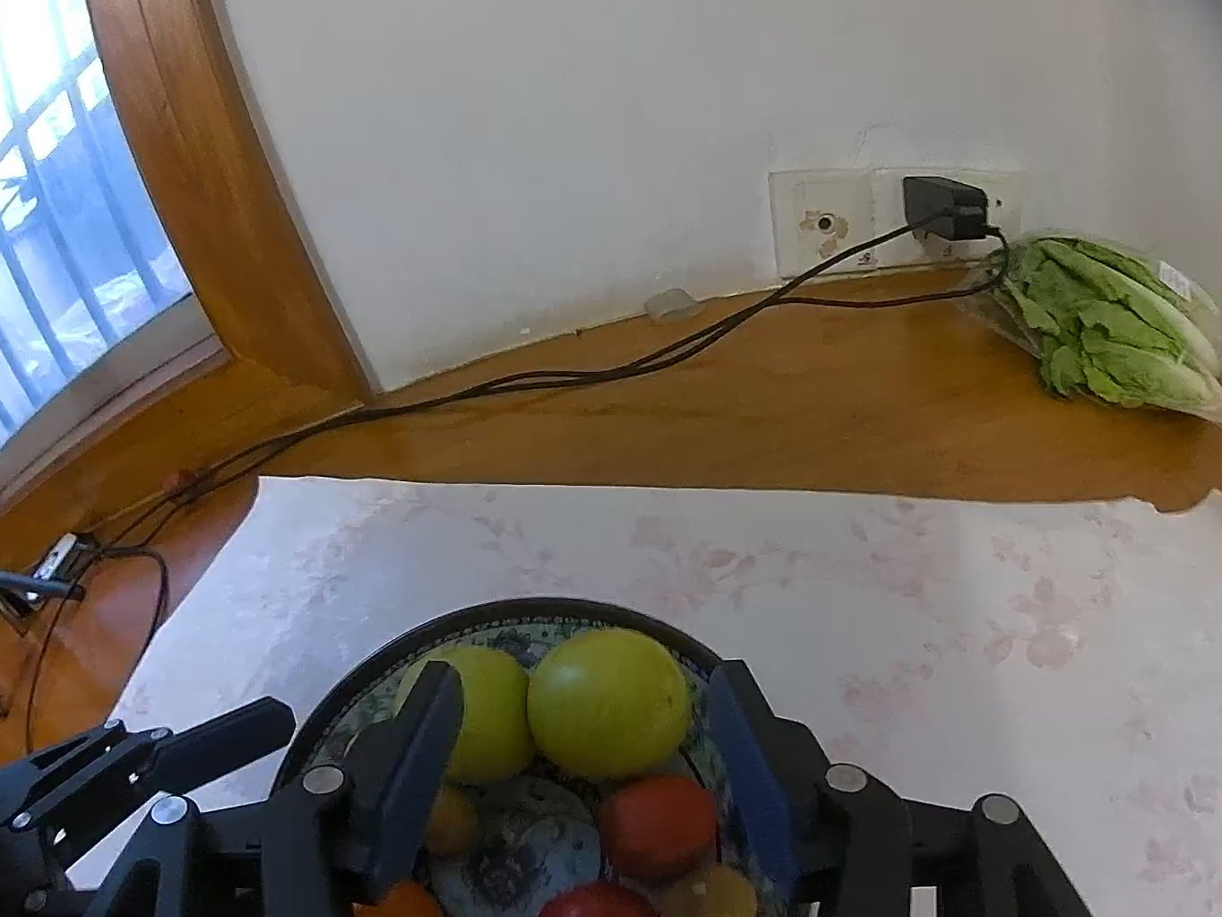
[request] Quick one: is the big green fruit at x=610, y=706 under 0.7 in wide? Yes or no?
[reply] No
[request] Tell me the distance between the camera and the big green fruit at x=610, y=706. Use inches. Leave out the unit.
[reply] 5.3
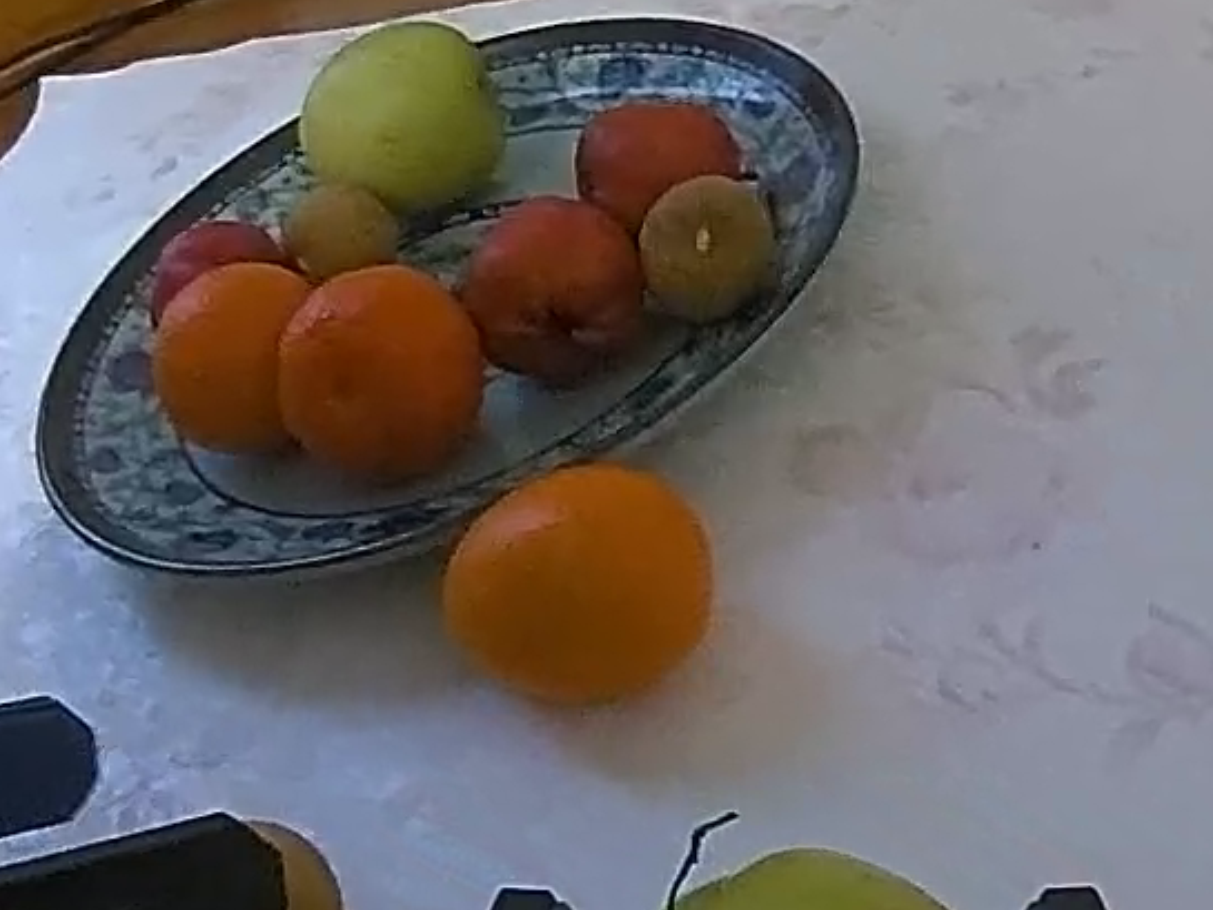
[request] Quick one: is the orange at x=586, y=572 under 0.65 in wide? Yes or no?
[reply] No
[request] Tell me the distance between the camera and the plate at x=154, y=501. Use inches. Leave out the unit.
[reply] 9.4
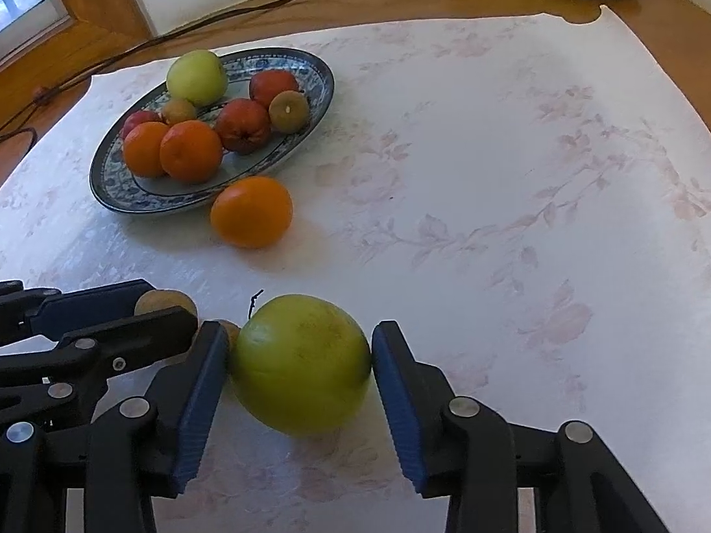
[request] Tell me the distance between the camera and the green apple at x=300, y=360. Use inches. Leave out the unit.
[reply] 4.0
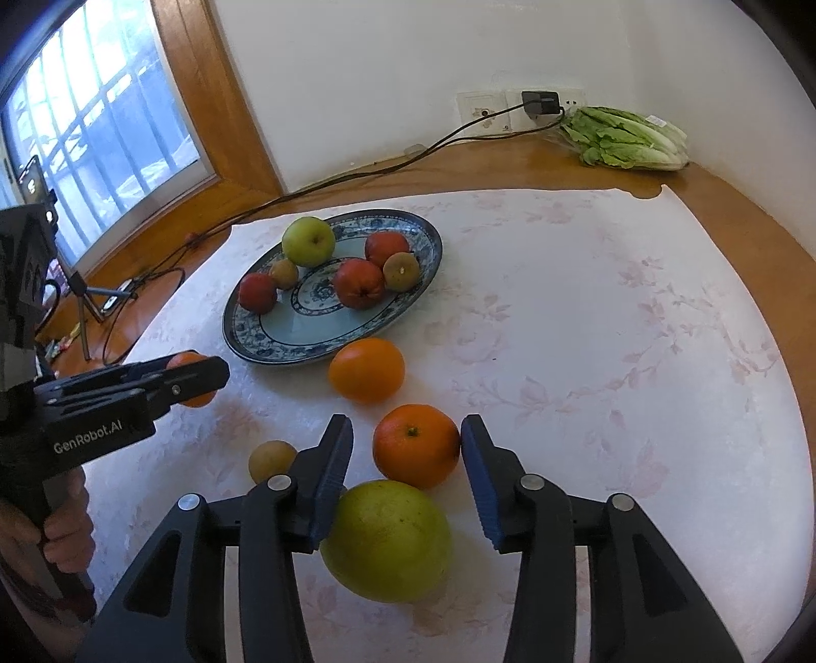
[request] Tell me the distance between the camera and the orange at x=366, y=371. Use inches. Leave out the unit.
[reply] 5.6
